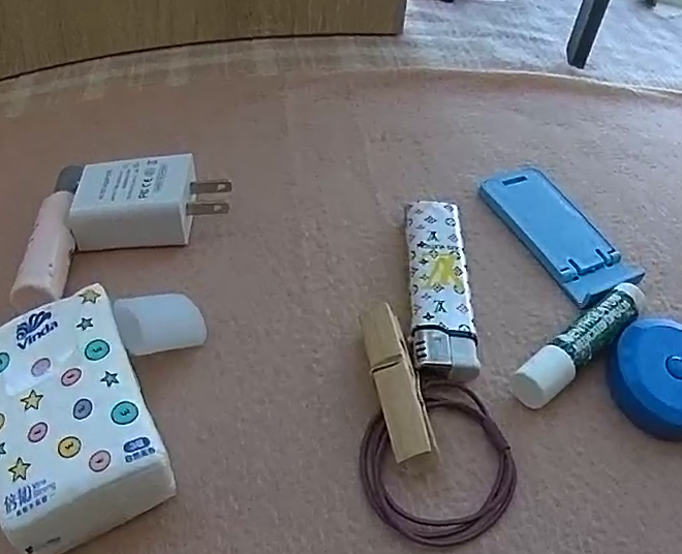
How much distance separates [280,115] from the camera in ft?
1.022

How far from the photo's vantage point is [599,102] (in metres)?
0.348

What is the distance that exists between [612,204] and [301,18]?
0.690 ft

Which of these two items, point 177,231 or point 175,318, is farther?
point 177,231

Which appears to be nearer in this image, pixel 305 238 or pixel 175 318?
pixel 175 318

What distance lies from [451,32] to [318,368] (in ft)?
0.889

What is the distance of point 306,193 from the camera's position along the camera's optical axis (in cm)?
27.4

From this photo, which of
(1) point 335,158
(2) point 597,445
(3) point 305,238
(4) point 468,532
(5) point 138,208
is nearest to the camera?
(4) point 468,532

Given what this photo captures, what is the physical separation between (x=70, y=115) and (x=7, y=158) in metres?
0.041

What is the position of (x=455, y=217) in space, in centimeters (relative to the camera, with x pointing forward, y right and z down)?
(25.5, 4.5, -2.5)

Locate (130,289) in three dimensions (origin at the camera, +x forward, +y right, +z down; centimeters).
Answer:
(23.7, -8.1, 0.2)

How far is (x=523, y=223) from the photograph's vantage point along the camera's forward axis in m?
0.264

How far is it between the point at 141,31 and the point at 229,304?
21.3 cm

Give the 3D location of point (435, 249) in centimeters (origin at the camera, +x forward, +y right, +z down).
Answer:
(24.2, 3.6, -1.1)

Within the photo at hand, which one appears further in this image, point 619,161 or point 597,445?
point 619,161

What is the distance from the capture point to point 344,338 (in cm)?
22.5

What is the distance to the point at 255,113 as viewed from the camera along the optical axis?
1.027 feet

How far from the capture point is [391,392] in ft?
0.647

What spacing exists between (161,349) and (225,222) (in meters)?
0.073

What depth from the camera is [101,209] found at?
0.771ft

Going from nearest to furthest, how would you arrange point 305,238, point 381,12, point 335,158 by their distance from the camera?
1. point 305,238
2. point 335,158
3. point 381,12

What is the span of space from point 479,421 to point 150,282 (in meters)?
0.133

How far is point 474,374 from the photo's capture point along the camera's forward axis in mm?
212
